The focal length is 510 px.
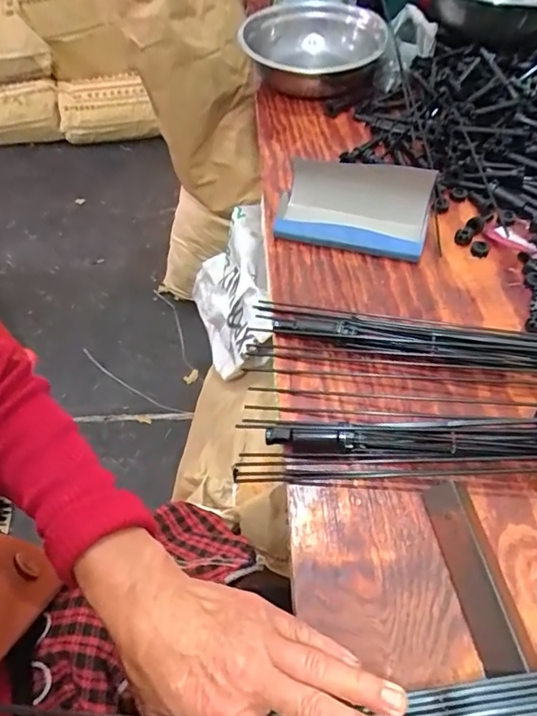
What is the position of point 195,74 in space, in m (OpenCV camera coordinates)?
(-0.150, -0.586, 1.051)

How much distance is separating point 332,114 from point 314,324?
466mm

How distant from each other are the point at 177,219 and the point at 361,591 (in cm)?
133.9

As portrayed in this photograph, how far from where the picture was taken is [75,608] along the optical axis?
1.475 ft

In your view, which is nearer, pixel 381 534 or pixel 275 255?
pixel 381 534

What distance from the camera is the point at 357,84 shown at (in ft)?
2.734

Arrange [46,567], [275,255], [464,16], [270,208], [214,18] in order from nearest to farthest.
[46,567], [275,255], [270,208], [464,16], [214,18]

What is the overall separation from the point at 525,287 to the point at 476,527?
26.8cm

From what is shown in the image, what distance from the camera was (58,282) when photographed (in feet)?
5.769

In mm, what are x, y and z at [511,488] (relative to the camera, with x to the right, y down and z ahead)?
(185, 99, 391)

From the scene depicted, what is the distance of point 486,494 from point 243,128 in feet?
3.458

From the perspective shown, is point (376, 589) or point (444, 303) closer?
point (376, 589)

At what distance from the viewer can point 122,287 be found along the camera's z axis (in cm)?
175.9

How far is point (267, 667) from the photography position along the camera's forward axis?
297 mm

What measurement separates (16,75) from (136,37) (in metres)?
1.544

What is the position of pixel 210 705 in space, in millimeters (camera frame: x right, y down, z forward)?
(-33, 196, 288)

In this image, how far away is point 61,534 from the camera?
32.9cm

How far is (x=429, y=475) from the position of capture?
1.285ft

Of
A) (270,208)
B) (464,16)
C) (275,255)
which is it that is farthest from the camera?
(464,16)

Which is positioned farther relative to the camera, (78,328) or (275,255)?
(78,328)

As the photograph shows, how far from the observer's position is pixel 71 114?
93.25 inches

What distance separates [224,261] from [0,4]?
1888 millimetres

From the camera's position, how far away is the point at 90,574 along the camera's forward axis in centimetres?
32.0
